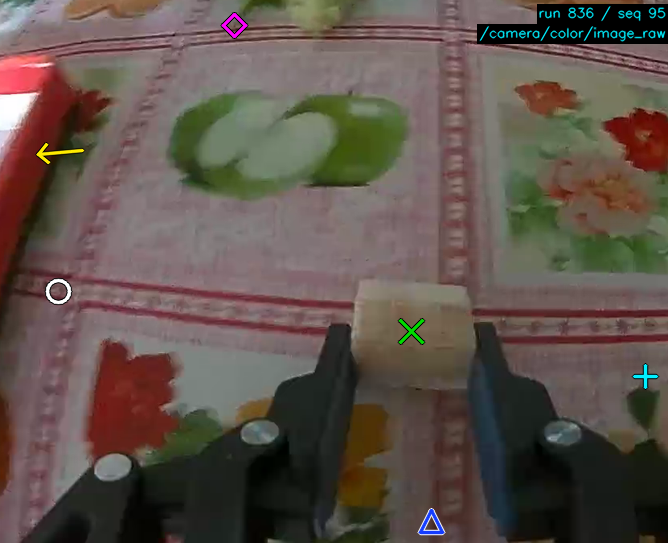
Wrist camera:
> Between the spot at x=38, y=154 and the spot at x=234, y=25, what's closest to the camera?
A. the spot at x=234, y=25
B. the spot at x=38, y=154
B. the spot at x=38, y=154
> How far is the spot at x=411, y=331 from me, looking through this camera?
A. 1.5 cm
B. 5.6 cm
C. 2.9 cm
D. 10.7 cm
D. 10.7 cm
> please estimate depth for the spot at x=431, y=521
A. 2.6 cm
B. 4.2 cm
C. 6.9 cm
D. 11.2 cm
D. 11.2 cm
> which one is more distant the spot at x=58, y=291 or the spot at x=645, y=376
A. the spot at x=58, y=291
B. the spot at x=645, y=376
A. the spot at x=58, y=291
